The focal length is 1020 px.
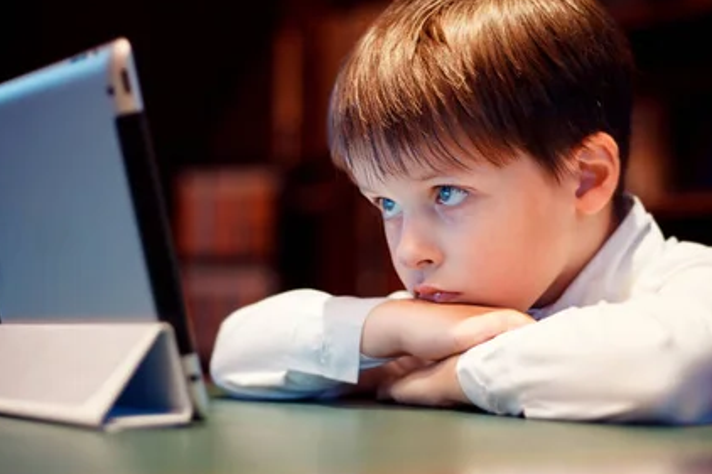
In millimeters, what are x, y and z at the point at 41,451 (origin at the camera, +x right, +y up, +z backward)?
(-197, -134, -648)

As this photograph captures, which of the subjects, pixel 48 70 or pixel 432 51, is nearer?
pixel 48 70

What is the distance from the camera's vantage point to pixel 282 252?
4.10 metres

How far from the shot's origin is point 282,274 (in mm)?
4115

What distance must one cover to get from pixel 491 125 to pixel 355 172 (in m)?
0.17

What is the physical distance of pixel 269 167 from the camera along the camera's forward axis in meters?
4.28

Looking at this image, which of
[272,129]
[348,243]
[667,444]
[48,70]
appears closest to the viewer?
[667,444]

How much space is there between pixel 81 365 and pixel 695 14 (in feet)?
7.19

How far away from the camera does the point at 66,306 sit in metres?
0.87

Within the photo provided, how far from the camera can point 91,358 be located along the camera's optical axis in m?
0.80

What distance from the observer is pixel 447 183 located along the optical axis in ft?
3.29

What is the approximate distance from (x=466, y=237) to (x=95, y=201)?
39 cm

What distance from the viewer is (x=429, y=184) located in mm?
1007

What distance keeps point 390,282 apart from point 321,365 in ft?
7.08

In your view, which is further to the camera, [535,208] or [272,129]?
[272,129]

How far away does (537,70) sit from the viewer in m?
1.01

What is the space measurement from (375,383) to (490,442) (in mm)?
433

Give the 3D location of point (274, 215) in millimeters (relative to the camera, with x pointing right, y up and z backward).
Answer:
(-318, 85, -3996)

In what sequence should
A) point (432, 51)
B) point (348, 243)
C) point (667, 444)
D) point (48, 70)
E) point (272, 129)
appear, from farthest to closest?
1. point (272, 129)
2. point (348, 243)
3. point (432, 51)
4. point (48, 70)
5. point (667, 444)

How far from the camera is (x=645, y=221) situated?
116 centimetres

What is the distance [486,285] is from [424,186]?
0.41 ft

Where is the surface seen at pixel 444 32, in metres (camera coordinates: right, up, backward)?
(0.09, 0.21, -1.04)
